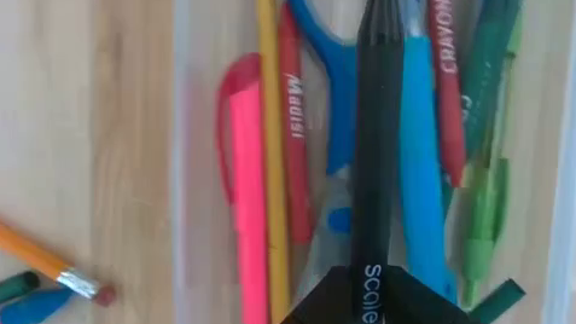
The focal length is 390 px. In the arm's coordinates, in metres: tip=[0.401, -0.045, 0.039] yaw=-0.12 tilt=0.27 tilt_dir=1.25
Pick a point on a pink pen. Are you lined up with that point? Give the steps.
Pink pen: at (242, 86)
Spot straight below the gripper: (348, 252)
Gap right in the picture ≈ -0.039 m
Gap up in the picture ≈ 0.061 m
Picture right, in the arm's axes = (cos(yaw), sin(yaw)) = (cos(-0.12), sin(-0.12)) = (0.993, -0.120)
Picture up, in the arm's axes = (-sin(yaw), cos(yaw)) = (0.120, 0.993)
Move = gap right × picture right + gap up × picture up = -0.039 × (0.993, -0.120) + 0.061 × (0.120, 0.993) = (-0.031, 0.065) m
Target = tip + move = (0.401, -0.045) + (-0.031, 0.065) = (0.370, 0.020) m
Length of the move = √((-0.031)² + 0.065²) = 0.072 m
Lined up (within 0.02 m)? 0.072 ≥ 0.02, so no
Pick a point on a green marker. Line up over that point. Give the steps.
Green marker: at (16, 285)
Spot straight below the gripper: (348, 252)
Gap right in the picture ≈ -0.126 m
Gap up in the picture ≈ -0.011 m
Picture right, in the arm's axes = (cos(yaw), sin(yaw)) = (cos(-0.12), sin(-0.12)) = (0.993, -0.120)
Picture up, in the arm's axes = (-sin(yaw), cos(yaw)) = (0.120, 0.993)
Move = gap right × picture right + gap up × picture up = -0.126 × (0.993, -0.120) + (-0.011) × (0.120, 0.993) = (-0.126, 0.004) m
Target = tip + move = (0.401, -0.045) + (-0.126, 0.004) = (0.275, -0.041) m
Length of the move = √((-0.126)² + 0.004²) = 0.126 m
Lined up already (within 0.02 m)? 0.126 ≥ 0.02, so no
